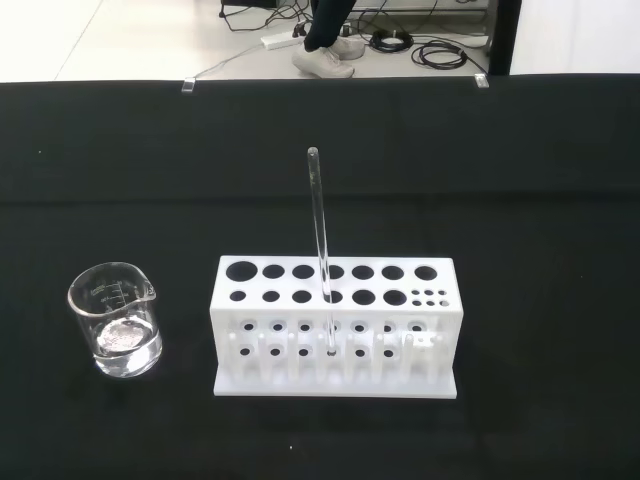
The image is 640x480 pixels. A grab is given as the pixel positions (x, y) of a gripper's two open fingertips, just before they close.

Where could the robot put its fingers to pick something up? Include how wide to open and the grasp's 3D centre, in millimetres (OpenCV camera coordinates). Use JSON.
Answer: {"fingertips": [[65, 326], [163, 293]], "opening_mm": 90, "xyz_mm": [-193, 65, 574]}

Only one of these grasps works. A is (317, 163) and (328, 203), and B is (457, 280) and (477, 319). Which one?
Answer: A

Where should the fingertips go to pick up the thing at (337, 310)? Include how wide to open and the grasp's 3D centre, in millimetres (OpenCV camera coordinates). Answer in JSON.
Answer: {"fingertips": [[300, 175], [334, 181]], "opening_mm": 28, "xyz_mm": [-4, -49, 476]}

